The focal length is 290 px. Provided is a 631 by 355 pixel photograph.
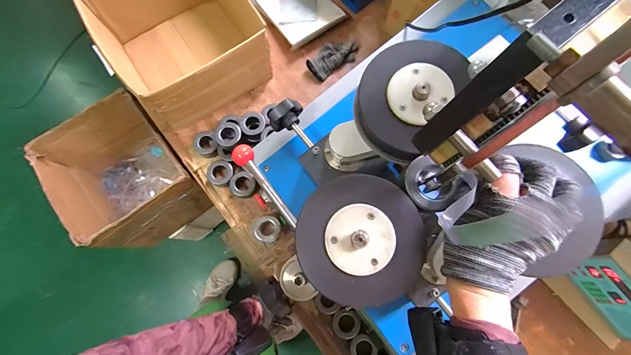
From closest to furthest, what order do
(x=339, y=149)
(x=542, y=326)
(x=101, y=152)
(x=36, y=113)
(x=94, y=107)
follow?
(x=339, y=149)
(x=542, y=326)
(x=94, y=107)
(x=101, y=152)
(x=36, y=113)

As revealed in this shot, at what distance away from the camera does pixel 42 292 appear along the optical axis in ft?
3.959

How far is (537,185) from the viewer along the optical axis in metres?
0.239

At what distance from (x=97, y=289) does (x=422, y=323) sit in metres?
1.458

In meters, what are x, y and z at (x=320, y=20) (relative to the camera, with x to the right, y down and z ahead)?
(0.013, -0.428, 0.789)

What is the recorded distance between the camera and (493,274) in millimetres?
246

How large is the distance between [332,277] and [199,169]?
554 mm

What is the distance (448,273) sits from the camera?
0.854 feet

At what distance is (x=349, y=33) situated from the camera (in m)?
0.847

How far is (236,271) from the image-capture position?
4.113 feet

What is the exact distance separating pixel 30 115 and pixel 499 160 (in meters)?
2.175

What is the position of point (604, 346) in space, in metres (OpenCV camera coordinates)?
(0.633, 0.369, 0.630)

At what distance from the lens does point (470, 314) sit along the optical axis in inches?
9.51

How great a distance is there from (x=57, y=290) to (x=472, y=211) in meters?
1.621

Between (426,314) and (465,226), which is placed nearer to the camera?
(465,226)

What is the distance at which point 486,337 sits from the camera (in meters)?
0.228

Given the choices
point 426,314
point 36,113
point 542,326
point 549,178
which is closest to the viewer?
point 549,178

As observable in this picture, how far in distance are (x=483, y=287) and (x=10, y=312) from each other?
1721 millimetres

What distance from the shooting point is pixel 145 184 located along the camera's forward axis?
3.047 feet

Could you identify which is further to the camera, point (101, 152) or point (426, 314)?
point (101, 152)

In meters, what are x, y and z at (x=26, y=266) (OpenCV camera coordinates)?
(-1.222, 0.376, 1.230)

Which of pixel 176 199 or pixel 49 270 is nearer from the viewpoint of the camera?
pixel 176 199

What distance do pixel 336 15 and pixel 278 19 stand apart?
0.552 feet
